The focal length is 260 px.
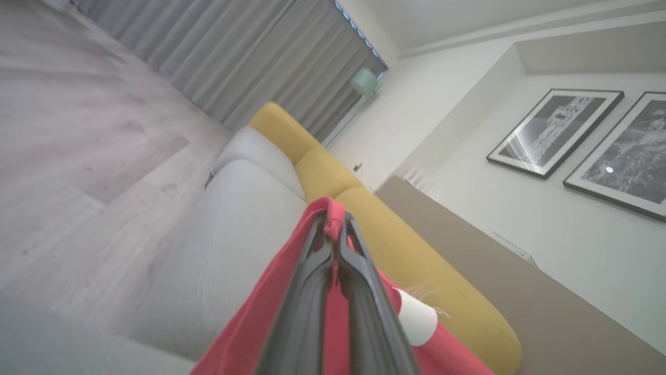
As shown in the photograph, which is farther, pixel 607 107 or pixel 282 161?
pixel 282 161

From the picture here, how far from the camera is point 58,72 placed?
1.28m

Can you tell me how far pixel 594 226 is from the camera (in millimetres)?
1031

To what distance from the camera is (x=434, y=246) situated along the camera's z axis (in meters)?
1.26

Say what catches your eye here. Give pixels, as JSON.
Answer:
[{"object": "garment", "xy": [260, 323]}]

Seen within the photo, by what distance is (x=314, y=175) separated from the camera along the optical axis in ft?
6.82

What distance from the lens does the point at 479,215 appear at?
1468 mm

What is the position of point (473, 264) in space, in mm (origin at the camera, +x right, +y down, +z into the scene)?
(592, 278, 1061)

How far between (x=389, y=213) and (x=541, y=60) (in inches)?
63.59

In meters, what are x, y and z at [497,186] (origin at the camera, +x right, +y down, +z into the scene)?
(0.982, -0.075, 1.497)

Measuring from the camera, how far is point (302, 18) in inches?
118.39

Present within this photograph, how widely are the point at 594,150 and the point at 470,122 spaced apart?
0.84m

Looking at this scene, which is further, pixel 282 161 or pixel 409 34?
pixel 409 34

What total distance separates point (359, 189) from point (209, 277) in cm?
116.5

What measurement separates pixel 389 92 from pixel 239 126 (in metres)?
1.91

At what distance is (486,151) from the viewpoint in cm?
172.9

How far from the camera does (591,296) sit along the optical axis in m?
0.90

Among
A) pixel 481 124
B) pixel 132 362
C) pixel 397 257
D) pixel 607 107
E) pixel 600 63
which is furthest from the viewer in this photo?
pixel 481 124
